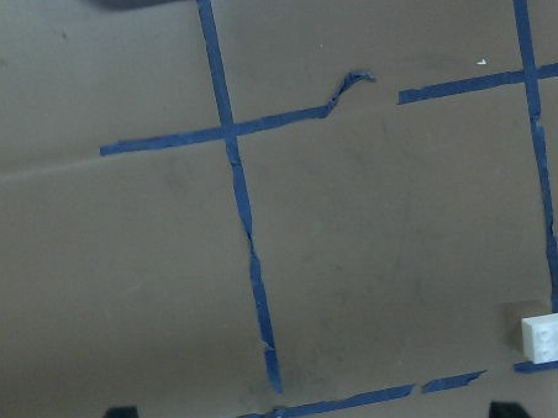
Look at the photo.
<question>Pixel (x=106, y=391) — depth? (in m) Reply in plain English.</question>
<answer>Along the camera's viewing axis, pixel (x=106, y=391) is 0.469 metres out.</answer>
<question>What is the Euclidean distance between pixel (x=152, y=49) and pixel (x=358, y=40)? (in m) Reply in plain English.</question>
<answer>The estimated distance from pixel (x=358, y=40) to pixel (x=152, y=49) is 0.158 metres.</answer>
<question>Guess how far pixel (x=222, y=135) is from the lens. (in m) Reply in plain English.</question>
<answer>Pixel (x=222, y=135) has a depth from the camera of 0.448 metres.</answer>
<question>Pixel (x=46, y=275) from pixel (x=222, y=135), distance? (in m) Reply in plain English.</question>
<answer>Pixel (x=222, y=135) lies at a distance from pixel (x=46, y=275) of about 0.181 metres.</answer>
<question>Report the depth value at pixel (x=456, y=144). (in m) Reply in plain English.</question>
<answer>Judging by eye, pixel (x=456, y=144) is 0.455 metres from the camera.</answer>
<question>Pixel (x=279, y=338): less than 0.9 metres from camera? Return a boolean.</question>
<answer>true</answer>
<question>Tell me how far into the scene pixel (x=46, y=275) sits, measured from the camera. (in m) Reply in plain English.</question>
<answer>In this image, the depth of pixel (x=46, y=275) is roughly 0.456 metres.</answer>
